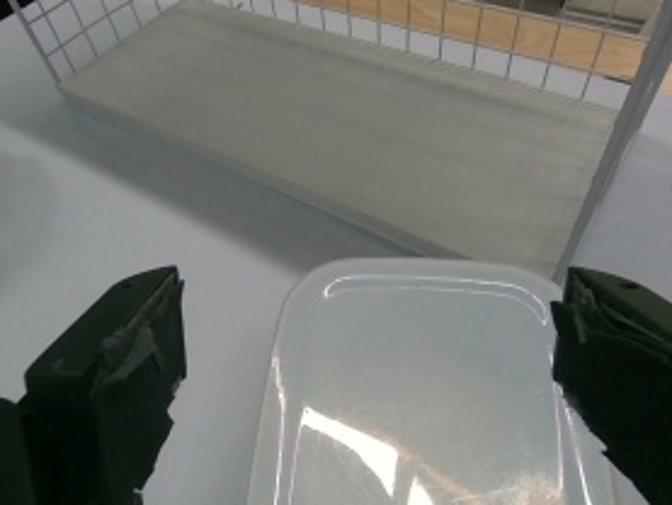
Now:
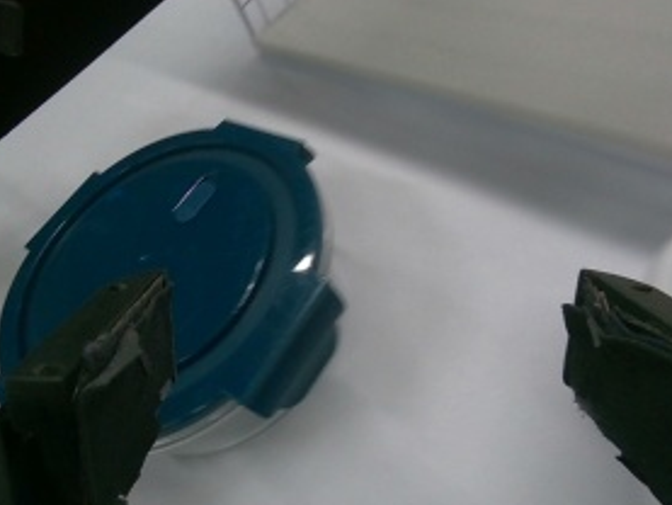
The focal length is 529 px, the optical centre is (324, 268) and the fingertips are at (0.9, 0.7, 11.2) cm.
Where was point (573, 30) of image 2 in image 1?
[316, 116]
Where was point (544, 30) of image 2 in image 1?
[296, 113]
